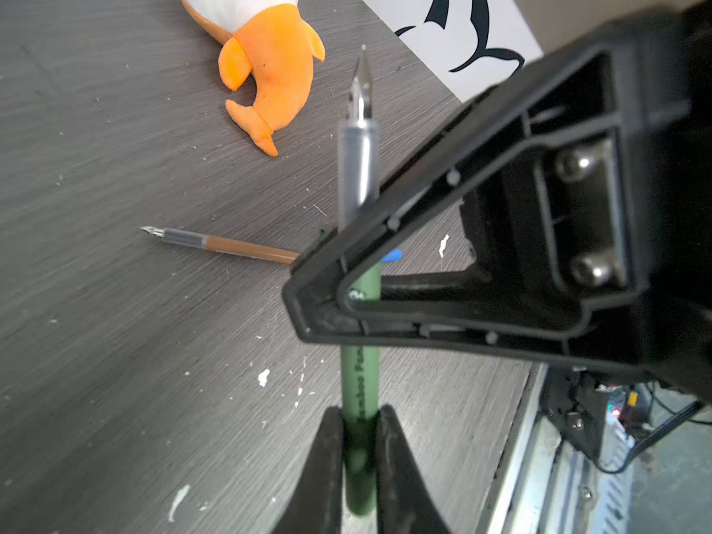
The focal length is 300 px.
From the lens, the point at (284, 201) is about 28.6 centimeters away.
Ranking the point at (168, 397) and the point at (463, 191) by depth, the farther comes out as the point at (168, 397).
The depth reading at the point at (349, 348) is 8.0 centimeters.
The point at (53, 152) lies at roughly 22.3 centimeters from the camera.
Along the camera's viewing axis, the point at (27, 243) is 19.6 centimeters out.
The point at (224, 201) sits 26.2 centimeters from the camera.
